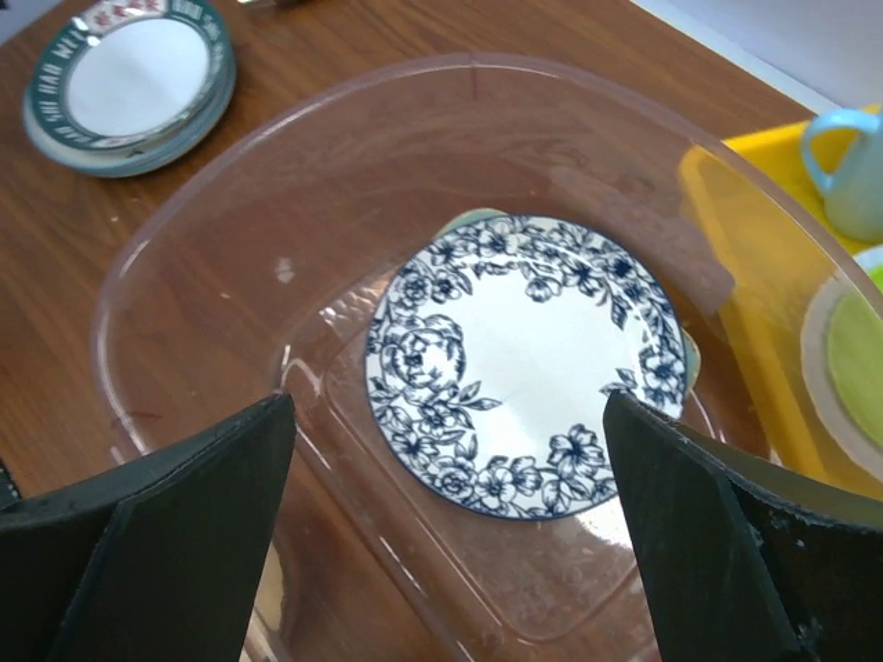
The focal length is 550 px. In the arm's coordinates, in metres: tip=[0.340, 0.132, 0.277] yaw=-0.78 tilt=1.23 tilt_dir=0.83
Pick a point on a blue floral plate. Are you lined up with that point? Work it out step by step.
Blue floral plate: pixel (507, 330)
Spot straight below the gripper: (488, 481)
Error right in the picture ≈ 0.016 m
Error up in the picture ≈ 0.106 m
Picture right, in the arm's axes = (cos(yaw), sin(yaw)) = (cos(-0.78), sin(-0.78)) = (0.711, -0.703)
Picture up, in the arm's axes = (-sin(yaw), cos(yaw)) = (0.703, 0.711)
Move = error right × picture right + error up × picture up = 0.016 × (0.711, -0.703) + 0.106 × (0.703, 0.711) = (0.086, 0.064) m
Target = tip + move = (0.340, 0.132) + (0.086, 0.064) = (0.426, 0.196) m
Length of the move = √(0.086² + 0.064²) = 0.107 m
Lined up (within 0.02 m)? 0.107 ≥ 0.02, so no
